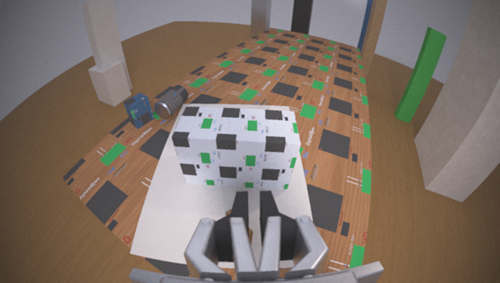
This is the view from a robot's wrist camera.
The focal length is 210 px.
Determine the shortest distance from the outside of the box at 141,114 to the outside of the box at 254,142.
0.227 m.
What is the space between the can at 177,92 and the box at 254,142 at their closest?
0.173 m.
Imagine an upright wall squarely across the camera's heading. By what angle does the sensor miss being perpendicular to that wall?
46°.
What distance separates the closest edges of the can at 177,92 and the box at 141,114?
0.010 m.
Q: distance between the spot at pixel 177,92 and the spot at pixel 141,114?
0.141 m.
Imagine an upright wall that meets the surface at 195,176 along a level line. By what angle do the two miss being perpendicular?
90°.
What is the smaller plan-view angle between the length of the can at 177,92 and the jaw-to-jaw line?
73°.
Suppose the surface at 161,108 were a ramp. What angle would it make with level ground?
89°.
